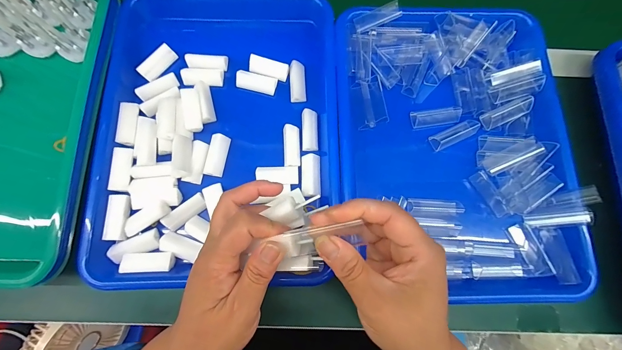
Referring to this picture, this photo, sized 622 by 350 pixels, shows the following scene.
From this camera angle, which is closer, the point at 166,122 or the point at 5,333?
the point at 166,122

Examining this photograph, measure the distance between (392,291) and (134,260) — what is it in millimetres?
246

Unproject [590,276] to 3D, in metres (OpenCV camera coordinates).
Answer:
(0.273, 0.099, 0.276)

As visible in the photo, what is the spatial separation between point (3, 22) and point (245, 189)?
322 mm

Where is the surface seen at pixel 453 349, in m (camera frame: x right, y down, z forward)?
(0.099, 0.120, 0.195)

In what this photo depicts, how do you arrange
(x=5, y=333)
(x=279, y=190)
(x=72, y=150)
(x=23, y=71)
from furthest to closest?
(x=5, y=333) > (x=23, y=71) > (x=72, y=150) > (x=279, y=190)

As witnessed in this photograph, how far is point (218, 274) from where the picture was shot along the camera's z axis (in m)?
0.183

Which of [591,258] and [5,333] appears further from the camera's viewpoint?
[5,333]

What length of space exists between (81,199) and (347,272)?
0.890 ft

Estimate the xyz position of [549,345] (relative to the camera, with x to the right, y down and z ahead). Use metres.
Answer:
(0.555, 0.397, 0.658)

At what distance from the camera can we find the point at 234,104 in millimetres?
338

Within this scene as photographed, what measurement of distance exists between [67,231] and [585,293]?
49.9cm

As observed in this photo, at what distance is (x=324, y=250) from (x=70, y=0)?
39.3 cm

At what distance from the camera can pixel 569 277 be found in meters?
0.282

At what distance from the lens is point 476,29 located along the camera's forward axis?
328 mm

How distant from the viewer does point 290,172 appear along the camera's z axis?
31.4 cm

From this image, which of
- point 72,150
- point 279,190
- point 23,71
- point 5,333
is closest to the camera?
point 279,190

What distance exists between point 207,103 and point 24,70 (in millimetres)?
217

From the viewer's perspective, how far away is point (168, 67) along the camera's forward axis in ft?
1.110

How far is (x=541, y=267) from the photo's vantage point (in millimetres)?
293

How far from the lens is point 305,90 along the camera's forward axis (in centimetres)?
33.8

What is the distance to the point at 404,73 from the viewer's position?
0.338 m

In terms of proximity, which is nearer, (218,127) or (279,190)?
(279,190)
